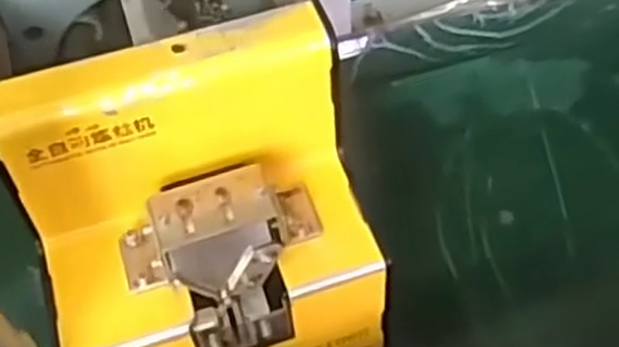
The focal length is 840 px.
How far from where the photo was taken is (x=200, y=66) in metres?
0.291

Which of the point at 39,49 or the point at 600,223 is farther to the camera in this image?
the point at 600,223

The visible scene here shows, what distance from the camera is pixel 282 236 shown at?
0.317 metres

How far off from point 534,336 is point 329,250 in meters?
0.119

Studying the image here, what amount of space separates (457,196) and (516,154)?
0.142ft

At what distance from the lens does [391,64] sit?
0.478 metres

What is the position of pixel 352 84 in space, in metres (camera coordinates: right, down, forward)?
(0.025, -0.051, 0.473)

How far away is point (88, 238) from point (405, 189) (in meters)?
0.174

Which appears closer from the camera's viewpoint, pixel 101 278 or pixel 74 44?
pixel 101 278

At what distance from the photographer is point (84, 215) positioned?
0.324 meters

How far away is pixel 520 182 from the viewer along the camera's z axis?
431 millimetres

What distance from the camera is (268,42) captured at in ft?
0.975

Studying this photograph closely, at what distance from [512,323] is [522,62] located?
0.165 meters

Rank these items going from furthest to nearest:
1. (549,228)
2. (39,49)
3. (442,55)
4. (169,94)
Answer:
(442,55)
(549,228)
(39,49)
(169,94)

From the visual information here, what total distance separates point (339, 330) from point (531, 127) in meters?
0.175

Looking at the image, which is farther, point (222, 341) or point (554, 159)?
point (554, 159)

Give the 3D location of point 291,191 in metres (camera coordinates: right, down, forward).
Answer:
(-0.007, 0.007, 0.334)

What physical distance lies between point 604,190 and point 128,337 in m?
0.252

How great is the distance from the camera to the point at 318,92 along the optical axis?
0.310m

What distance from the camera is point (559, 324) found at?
1.255ft

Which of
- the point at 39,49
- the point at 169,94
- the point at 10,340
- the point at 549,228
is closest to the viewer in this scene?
the point at 10,340

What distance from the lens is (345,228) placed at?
0.324 m

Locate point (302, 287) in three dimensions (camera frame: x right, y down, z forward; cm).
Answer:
(-0.3, 4.2, 31.1)
